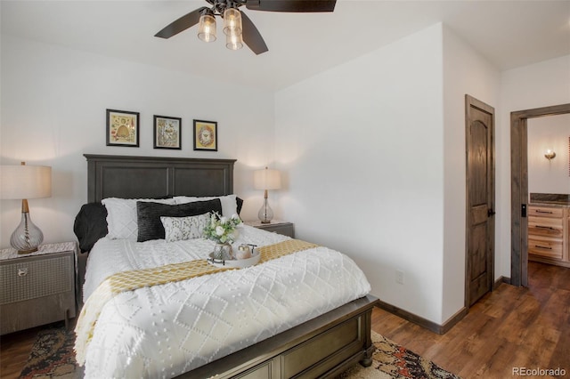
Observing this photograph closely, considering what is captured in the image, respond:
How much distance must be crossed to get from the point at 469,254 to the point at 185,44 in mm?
3486

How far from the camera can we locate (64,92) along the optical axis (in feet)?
9.15

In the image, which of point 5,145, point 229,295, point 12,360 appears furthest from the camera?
point 5,145

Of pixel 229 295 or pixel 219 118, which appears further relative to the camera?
pixel 219 118

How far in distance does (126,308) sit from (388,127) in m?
2.56

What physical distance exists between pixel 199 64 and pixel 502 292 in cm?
440

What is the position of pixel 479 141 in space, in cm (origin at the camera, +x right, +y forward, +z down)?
(207, 294, -52)

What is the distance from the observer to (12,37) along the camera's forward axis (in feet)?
8.42

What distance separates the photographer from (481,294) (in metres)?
3.01

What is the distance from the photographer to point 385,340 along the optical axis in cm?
227

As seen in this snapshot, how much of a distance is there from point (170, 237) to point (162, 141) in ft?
4.65

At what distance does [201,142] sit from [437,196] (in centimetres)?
279

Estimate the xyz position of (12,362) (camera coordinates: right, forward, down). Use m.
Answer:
(-1.96, 1.99, 1.25)

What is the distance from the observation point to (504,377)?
1827mm

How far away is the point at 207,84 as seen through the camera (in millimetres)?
3658

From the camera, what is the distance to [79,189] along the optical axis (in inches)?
113

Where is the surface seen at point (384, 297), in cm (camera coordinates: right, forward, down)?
(101, 281, 110)

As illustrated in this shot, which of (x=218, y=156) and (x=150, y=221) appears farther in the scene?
(x=218, y=156)

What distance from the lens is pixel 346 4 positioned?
2.08 metres

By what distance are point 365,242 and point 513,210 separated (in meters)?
1.97

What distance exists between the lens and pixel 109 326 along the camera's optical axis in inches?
46.2

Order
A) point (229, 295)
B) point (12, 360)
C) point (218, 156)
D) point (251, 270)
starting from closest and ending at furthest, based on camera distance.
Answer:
point (229, 295), point (251, 270), point (12, 360), point (218, 156)

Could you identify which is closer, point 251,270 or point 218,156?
point 251,270
